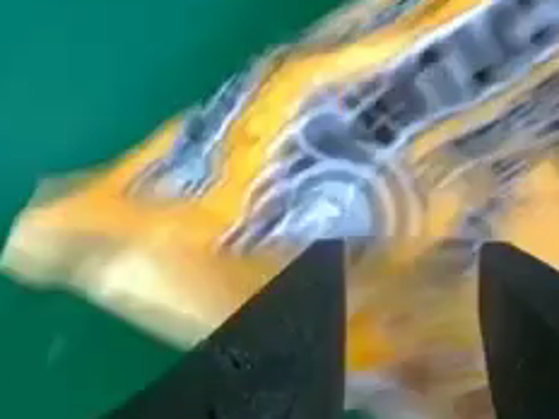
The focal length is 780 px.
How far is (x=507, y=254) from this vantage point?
0.099 metres

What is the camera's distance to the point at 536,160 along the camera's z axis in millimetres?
123

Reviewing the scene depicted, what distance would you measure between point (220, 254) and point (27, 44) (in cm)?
6.6

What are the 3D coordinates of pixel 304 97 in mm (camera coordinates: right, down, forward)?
(4, -16, 111)

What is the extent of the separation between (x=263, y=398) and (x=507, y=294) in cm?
3.7

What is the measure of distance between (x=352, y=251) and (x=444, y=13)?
0.037 meters

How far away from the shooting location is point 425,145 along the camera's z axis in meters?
0.114

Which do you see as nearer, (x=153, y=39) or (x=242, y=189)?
(x=242, y=189)

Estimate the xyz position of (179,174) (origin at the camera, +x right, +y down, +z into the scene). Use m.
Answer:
(-0.014, -0.005, 0.112)

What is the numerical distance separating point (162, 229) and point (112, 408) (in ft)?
0.184

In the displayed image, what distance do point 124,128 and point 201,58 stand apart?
0.076 feet

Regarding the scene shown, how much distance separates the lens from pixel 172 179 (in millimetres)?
113

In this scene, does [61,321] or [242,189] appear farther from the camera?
[61,321]

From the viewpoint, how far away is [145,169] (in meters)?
0.115

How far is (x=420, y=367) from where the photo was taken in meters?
0.124

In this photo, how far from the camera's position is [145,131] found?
15.9 cm

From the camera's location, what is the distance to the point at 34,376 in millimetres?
147

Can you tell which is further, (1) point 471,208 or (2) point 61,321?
(2) point 61,321

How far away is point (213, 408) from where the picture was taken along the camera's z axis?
0.064 m

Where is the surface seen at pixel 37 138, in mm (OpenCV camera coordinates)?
(-45, -14, 149)

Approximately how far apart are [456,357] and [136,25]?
9.1cm
